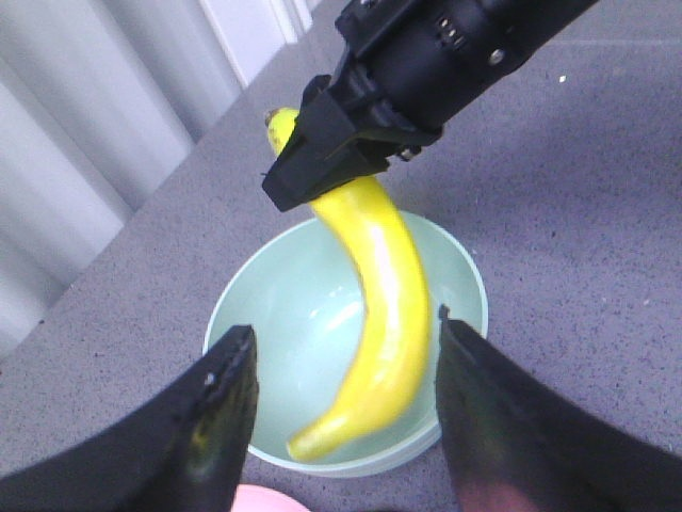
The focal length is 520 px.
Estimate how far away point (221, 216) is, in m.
0.594
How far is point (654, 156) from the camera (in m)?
0.476
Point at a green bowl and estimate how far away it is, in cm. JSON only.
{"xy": [296, 292], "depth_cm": 43.3}
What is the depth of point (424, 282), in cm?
32.1
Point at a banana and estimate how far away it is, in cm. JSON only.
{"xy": [382, 381], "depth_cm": 30.3}
